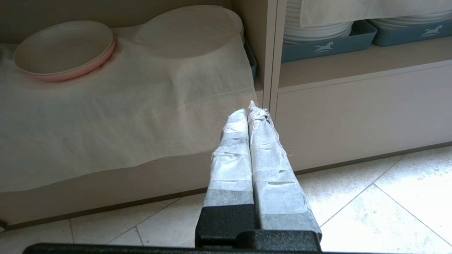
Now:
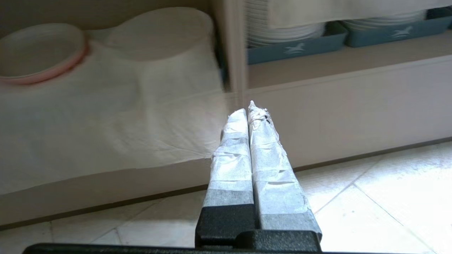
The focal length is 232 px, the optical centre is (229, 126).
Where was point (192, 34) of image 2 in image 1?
[222, 32]
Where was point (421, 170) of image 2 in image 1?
[442, 171]
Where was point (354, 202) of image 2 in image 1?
[375, 202]
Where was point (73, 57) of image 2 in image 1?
[103, 54]
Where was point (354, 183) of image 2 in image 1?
[374, 183]
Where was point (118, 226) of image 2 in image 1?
[138, 225]
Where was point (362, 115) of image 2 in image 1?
[386, 115]
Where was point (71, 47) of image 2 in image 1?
[99, 44]
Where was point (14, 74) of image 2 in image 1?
[46, 71]
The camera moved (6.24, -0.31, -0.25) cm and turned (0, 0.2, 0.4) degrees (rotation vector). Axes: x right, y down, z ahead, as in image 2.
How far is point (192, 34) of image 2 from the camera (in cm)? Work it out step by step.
In image 1: (222, 32)
Lens distortion: small
Without the rotation = (222, 32) rotated by (0, -0.2, -0.4) degrees = (221, 32)
Shift in x = 221 - 192 = 29 px
Pixels from centre = 221 - 229 = -8 px
Depth = (focal length * move right - pixels from centre * move ahead) / shift = (232 * 6.24 - (-8) * (-0.25)) / 29 = (1447.68 - 2) / 29 = 1445.68 / 29 = 49.9 cm
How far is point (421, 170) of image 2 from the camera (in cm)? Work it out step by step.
In image 1: (442, 171)
Lens distortion: small
Without the rotation = (442, 171) rotated by (0, -0.2, -0.4) degrees = (441, 169)
Shift in x = 441 - 421 = 20 px
Pixels from centre = 441 - 229 = 212 px
Depth = (focal length * move right - pixels from centre * move ahead) / shift = (232 * 6.24 - 212 * (-0.25)) / 20 = (1447.68 - (-53)) / 20 = 1500.68 / 20 = 75.0 cm
